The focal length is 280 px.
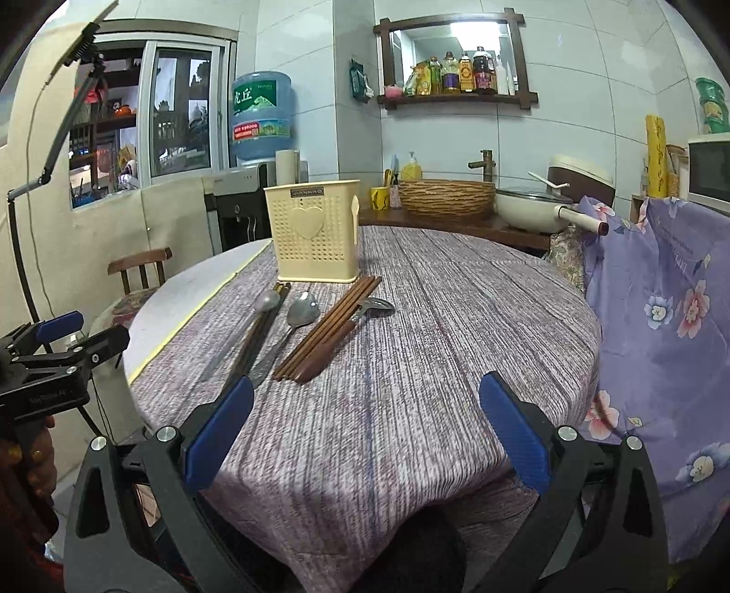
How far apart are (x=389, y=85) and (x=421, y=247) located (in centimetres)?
101.5

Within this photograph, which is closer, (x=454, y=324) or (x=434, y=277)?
(x=454, y=324)

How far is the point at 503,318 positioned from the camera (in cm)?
31.1

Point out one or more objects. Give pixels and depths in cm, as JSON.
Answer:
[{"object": "cream perforated utensil holder", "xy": [315, 231], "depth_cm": 40.6}, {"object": "pan", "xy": [532, 210], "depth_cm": 70.5}, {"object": "purple striped tablecloth", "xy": [434, 319], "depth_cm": 31.9}, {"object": "basket", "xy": [447, 197], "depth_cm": 86.4}, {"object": "grey metal spoon", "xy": [266, 301], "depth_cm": 34.2}, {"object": "wooden-handled spoon", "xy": [347, 331], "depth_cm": 28.3}]

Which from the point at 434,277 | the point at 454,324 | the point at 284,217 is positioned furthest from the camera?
the point at 434,277

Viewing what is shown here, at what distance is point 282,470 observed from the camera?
0.146 meters

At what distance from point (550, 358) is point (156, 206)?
4.034ft

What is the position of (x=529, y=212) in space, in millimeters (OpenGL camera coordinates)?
(489, 245, -716)

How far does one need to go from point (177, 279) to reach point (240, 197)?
1.938ft

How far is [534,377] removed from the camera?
211 millimetres

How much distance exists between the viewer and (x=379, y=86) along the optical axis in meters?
1.149

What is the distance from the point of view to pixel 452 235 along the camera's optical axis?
72.7 centimetres

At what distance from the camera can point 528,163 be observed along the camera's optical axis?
1.004 meters

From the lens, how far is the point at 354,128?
107.4 centimetres

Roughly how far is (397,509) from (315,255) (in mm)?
362

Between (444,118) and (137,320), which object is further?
(444,118)

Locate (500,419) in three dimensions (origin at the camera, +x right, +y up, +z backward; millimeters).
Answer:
(50, -46, -88)

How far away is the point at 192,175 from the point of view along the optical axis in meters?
0.968
